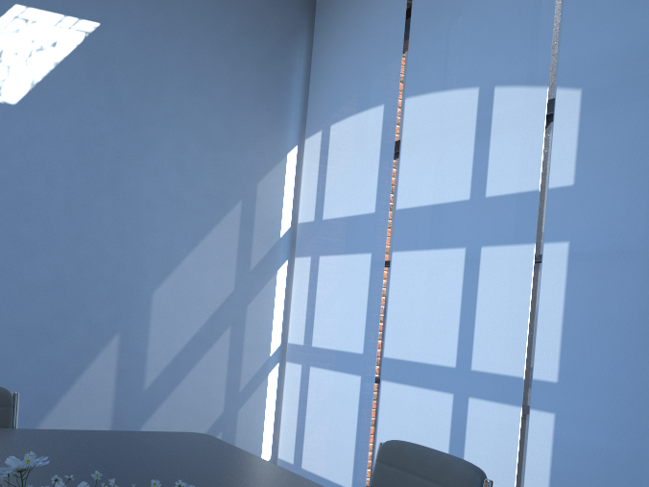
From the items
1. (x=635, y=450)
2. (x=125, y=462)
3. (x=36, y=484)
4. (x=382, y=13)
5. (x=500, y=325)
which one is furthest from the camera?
(x=382, y=13)

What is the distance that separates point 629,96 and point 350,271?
7.41ft

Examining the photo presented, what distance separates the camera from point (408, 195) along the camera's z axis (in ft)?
16.3

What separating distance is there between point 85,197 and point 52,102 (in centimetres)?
64

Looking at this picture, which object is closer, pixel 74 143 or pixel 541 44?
pixel 541 44

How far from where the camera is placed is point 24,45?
17.8 feet

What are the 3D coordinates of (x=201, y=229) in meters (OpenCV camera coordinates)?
(-0.86, -0.10, 5.94)

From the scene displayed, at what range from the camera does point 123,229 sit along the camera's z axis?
18.6ft

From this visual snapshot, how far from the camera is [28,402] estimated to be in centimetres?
533

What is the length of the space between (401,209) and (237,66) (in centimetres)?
187

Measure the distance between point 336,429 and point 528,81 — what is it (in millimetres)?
2451

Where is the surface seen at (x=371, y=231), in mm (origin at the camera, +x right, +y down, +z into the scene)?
(285, -74, 5281)

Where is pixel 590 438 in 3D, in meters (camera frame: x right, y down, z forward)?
(1.10, 0.81, 3.54)

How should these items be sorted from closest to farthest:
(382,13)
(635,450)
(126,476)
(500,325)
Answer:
1. (126,476)
2. (635,450)
3. (500,325)
4. (382,13)

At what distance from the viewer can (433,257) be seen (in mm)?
4673

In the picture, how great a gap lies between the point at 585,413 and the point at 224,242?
10.2 feet

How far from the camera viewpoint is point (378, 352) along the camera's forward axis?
19.9ft

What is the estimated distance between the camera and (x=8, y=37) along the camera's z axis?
5385 millimetres

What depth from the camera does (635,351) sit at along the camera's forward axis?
340 cm

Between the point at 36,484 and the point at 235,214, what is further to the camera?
the point at 235,214

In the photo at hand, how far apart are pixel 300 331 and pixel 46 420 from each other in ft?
5.95

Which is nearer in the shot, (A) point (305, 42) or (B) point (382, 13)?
(B) point (382, 13)

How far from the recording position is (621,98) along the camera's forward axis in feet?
12.0
